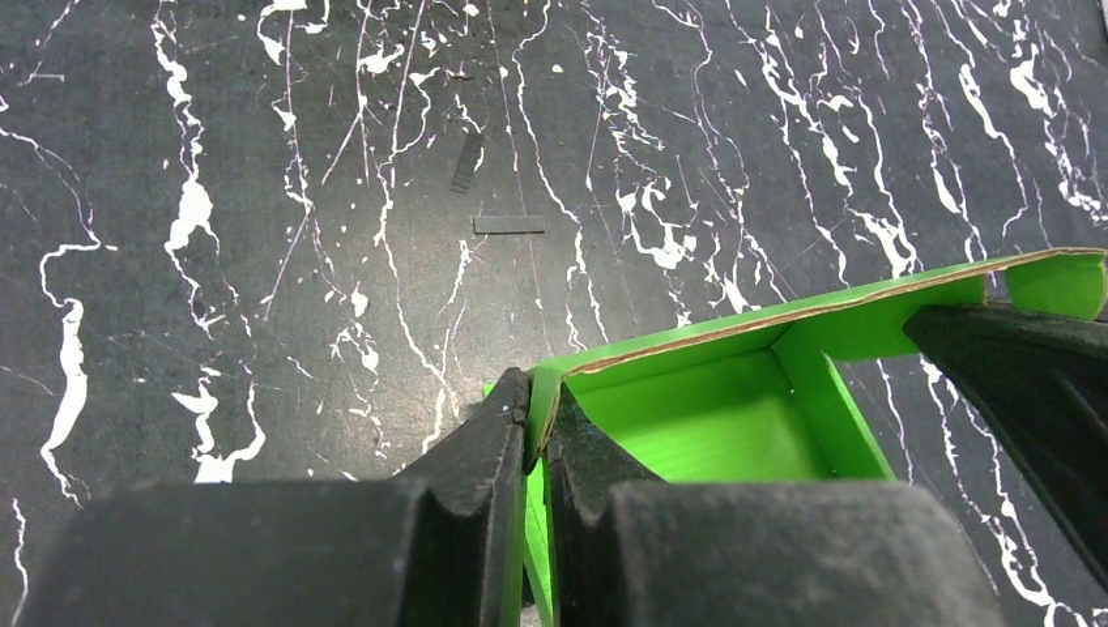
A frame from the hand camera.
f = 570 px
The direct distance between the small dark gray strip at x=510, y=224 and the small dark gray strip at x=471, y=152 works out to 4 cm.
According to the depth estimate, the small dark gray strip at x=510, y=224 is 24 cm from the camera.
